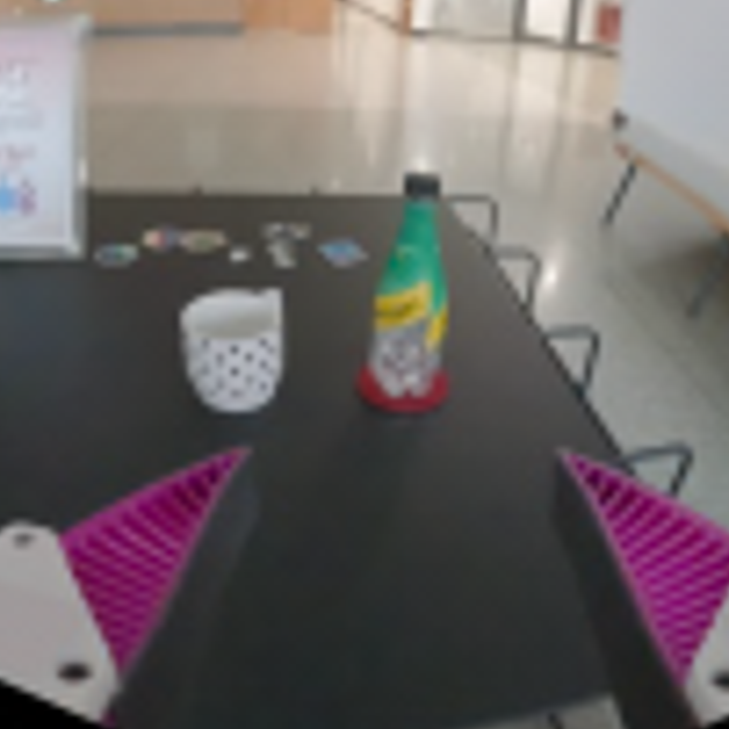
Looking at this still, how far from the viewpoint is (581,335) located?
726mm

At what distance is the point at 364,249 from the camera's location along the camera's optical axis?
0.889 metres

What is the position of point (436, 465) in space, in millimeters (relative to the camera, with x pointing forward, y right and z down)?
(529, 59, 87)

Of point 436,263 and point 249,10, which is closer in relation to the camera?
point 436,263

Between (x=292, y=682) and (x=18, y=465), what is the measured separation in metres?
0.289

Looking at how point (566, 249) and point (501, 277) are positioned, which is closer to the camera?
point (501, 277)

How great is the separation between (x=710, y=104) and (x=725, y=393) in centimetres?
202.0

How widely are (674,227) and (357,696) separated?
2237mm

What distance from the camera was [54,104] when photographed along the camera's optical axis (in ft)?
2.379

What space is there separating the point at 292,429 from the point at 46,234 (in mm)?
475

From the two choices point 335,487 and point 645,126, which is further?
point 645,126

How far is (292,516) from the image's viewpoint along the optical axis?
0.471 metres

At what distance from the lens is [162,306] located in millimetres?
712

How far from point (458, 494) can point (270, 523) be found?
14.9 centimetres

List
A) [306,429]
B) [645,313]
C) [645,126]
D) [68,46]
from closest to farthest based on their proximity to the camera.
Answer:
1. [306,429]
2. [68,46]
3. [645,313]
4. [645,126]

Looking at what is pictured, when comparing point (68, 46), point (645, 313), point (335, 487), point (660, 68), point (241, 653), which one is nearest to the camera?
point (241, 653)

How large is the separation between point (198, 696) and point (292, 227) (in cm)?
73.1

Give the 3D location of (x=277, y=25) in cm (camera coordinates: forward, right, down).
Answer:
(681.8, -111.5, -404.1)

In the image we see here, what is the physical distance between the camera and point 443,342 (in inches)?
27.34

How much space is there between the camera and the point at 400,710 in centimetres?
33.5

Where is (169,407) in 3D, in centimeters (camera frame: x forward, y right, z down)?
(56.6, -17.9, 4.5)

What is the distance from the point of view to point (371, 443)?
55.0cm

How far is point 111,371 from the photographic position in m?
0.599
